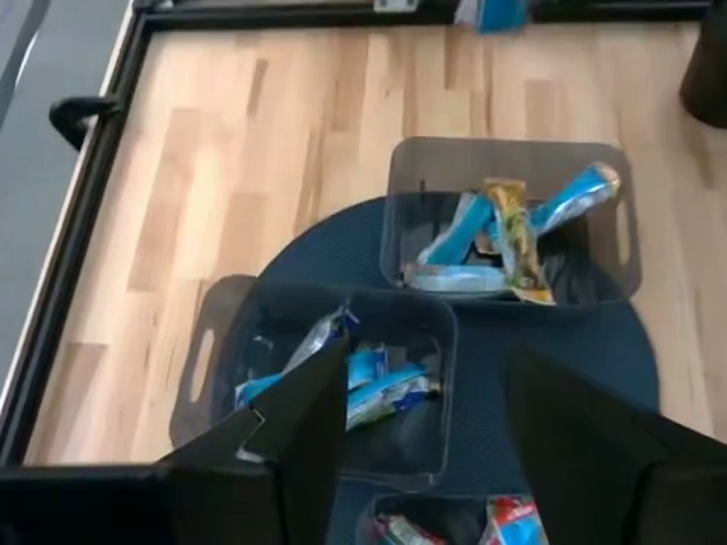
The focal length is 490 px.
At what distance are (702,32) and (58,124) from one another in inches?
26.02

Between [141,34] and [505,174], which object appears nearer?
[505,174]

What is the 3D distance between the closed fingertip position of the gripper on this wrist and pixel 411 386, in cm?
28.9

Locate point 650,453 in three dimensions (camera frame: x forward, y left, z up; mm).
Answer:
(59, -36, -22)

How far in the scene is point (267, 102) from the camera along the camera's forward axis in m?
0.554

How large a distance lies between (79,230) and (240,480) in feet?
1.764

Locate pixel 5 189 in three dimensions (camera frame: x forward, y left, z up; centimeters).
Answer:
(160.8, 115.0, 26.5)

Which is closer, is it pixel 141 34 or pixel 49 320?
pixel 49 320

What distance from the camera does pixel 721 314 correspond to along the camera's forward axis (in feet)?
1.358

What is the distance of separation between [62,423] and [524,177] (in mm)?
478

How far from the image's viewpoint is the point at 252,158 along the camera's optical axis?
528 mm

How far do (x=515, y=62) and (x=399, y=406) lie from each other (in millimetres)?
396

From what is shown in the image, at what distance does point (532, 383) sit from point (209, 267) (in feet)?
1.440

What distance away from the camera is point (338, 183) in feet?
1.659

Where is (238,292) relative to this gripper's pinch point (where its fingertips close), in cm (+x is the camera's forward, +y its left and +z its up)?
(30.3, 11.8, 0.3)

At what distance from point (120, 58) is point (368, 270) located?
0.401 m

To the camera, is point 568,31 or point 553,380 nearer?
point 553,380

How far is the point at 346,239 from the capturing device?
18.85 inches

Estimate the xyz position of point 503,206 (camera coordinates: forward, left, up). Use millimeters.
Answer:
(428, -124, 58)

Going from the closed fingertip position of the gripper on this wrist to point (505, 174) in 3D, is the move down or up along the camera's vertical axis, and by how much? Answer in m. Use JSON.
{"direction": "up", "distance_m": 0.111}

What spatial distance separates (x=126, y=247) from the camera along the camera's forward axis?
50.4cm

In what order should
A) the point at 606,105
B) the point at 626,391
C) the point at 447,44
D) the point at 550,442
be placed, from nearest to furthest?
the point at 550,442 < the point at 626,391 < the point at 606,105 < the point at 447,44

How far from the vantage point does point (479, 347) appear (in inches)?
16.71

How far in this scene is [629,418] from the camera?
0.068 meters

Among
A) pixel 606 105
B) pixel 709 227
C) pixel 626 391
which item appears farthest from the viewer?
pixel 606 105

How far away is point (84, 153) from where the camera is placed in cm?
53.8

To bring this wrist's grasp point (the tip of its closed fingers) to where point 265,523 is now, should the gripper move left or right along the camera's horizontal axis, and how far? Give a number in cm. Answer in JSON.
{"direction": "left", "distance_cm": 2.5}
